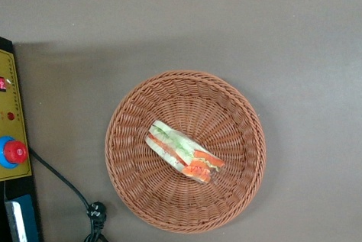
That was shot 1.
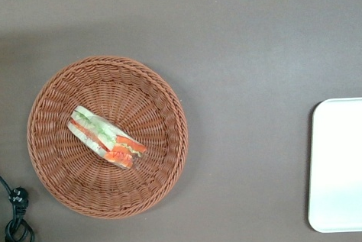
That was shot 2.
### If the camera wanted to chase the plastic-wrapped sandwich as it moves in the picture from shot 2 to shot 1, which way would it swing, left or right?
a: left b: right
b

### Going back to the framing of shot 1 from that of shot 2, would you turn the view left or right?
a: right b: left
b

